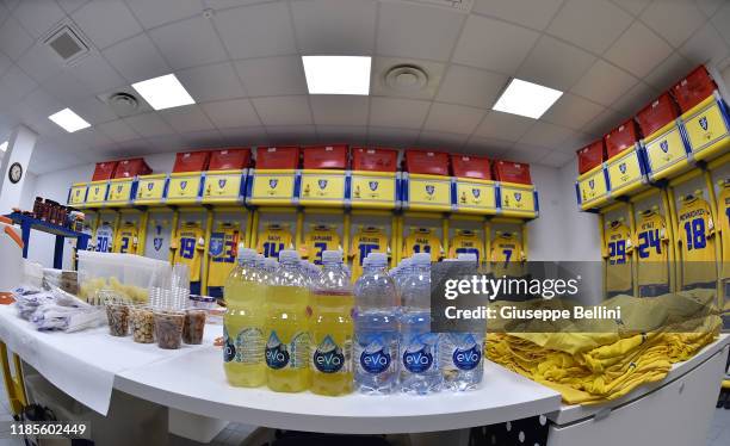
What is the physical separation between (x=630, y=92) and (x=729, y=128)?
878mm

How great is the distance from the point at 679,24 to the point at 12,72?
6045 millimetres

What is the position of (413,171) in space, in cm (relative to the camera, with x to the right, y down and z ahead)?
(56, -60, 345)

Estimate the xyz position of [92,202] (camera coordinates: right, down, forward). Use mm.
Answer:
(-3741, -287, 4066)

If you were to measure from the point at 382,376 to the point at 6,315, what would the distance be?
1.40 metres

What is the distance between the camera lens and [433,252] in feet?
11.4

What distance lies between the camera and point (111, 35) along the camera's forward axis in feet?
8.43

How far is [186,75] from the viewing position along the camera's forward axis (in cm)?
289

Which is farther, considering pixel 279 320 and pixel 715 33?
pixel 715 33

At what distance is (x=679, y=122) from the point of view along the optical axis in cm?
230

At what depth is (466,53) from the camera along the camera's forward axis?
2.46 meters

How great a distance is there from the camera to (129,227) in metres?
4.13

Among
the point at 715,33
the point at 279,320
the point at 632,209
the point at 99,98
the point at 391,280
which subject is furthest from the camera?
the point at 99,98

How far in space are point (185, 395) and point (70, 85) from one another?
14.2 feet

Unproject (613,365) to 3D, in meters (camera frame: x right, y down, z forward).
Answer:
(0.56, 0.32, 0.67)

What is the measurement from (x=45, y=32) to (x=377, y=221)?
3570mm

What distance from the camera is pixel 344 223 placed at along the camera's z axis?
11.8 feet

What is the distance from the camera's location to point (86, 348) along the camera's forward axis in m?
0.72

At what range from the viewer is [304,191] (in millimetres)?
3314

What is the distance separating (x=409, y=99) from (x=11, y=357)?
10.5ft

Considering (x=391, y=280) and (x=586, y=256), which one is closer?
(x=391, y=280)

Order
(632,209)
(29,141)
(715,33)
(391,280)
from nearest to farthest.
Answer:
(391,280), (715,33), (632,209), (29,141)

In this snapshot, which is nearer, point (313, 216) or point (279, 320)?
point (279, 320)
